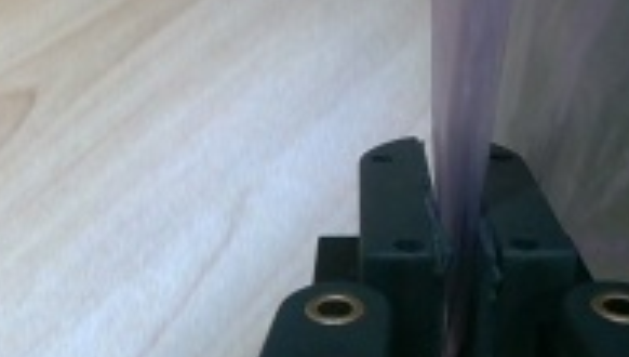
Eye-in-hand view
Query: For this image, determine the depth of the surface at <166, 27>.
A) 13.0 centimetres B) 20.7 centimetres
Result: B
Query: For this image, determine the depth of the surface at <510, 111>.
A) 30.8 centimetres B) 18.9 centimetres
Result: B
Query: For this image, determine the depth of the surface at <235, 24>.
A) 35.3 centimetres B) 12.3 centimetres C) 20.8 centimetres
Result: C
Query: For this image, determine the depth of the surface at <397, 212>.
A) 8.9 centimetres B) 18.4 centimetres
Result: A
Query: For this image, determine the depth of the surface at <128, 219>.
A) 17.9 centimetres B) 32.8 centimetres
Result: A
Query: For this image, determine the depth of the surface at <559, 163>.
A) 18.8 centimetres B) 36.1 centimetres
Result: A
